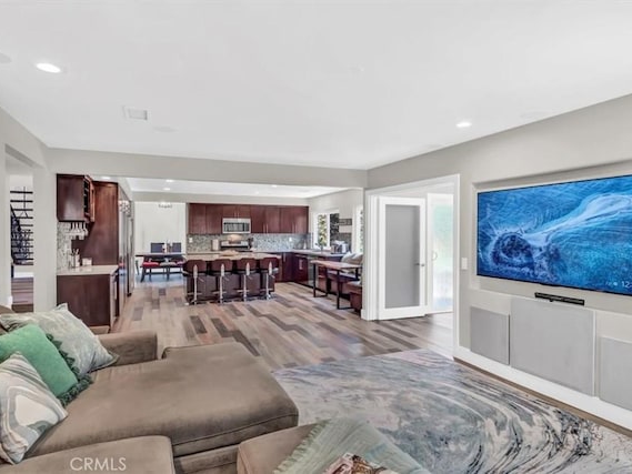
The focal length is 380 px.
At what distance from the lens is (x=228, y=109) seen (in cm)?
316

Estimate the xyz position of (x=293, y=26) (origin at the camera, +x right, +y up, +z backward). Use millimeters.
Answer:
(-111, 1049, -1870)

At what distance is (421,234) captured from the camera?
6563 mm

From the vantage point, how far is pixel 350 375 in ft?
12.6

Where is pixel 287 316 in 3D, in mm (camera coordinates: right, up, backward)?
(-501, -1384, -6507)

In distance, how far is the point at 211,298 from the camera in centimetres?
795

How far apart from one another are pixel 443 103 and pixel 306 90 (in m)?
1.13

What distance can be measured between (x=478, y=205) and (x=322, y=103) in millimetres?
2126

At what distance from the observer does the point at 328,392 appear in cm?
345

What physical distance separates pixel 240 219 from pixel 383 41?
955cm

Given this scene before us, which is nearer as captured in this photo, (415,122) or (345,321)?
(415,122)

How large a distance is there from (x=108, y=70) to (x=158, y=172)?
2603mm

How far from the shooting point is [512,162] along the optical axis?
145 inches

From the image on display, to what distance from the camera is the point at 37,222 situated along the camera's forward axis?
170 inches

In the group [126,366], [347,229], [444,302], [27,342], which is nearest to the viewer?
[27,342]

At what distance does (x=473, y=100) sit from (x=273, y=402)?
2.62 metres

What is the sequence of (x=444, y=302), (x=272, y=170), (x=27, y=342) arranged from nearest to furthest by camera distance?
(x=27, y=342), (x=272, y=170), (x=444, y=302)

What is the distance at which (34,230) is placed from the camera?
168 inches

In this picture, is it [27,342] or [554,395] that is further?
[554,395]

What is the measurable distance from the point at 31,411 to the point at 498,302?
3827mm

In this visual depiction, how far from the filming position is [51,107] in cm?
306

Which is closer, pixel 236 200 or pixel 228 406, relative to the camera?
pixel 228 406

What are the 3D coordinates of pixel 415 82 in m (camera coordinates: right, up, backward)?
(0.69, 1.07, -2.60)
